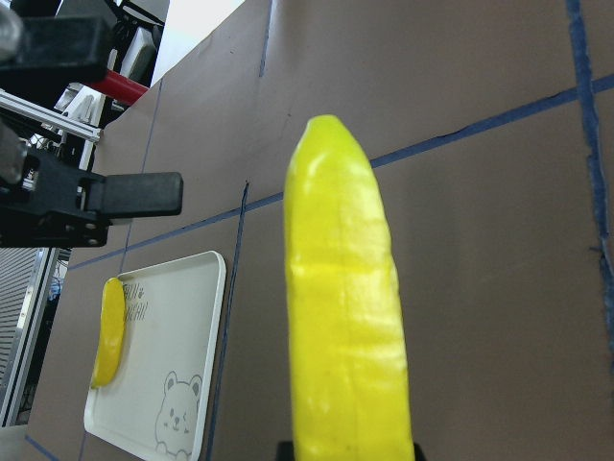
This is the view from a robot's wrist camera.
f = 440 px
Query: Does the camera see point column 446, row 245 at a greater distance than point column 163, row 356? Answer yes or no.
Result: no
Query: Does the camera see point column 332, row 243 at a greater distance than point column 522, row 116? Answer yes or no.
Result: no
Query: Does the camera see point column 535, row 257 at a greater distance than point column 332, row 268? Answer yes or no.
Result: yes
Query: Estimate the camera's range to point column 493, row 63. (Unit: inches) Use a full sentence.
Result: In this image, the depth of point column 493, row 63 is roughly 13.9in.
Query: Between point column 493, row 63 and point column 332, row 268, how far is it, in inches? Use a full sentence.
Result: The distance of point column 332, row 268 from point column 493, row 63 is about 12.3in.
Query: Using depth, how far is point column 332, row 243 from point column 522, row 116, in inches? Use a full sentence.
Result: A string stretched from point column 332, row 243 to point column 522, row 116 would measure 10.6in.
